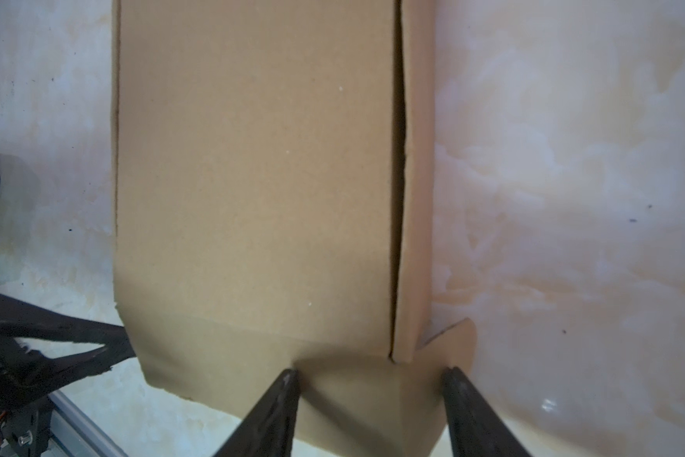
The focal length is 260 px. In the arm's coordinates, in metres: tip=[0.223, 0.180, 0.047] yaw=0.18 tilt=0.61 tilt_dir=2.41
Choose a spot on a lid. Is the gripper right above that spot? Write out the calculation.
Lid: pixel (256, 161)
Where the gripper would land: (365, 383)
Offset right in the image ≈ -0.038 m
Offset up in the image ≈ 0.075 m
Image right, in the arm's axes = (cos(yaw), sin(yaw)) = (cos(0.18), sin(0.18)) = (0.984, 0.179)
Image up, in the arm's axes = (-sin(yaw), cos(yaw)) = (-0.179, 0.984)
Move = offset right * image right + offset up * image up = -0.038 * (0.984, 0.179) + 0.075 * (-0.179, 0.984) = (-0.051, 0.067) m
Goal = tip + move = (0.223, 0.180) + (-0.051, 0.067) = (0.172, 0.247) m
Length of the move = sqrt((-0.051)^2 + 0.067^2) = 0.084 m
Lined up (within 0.02 m)? 0.084 >= 0.02, so no
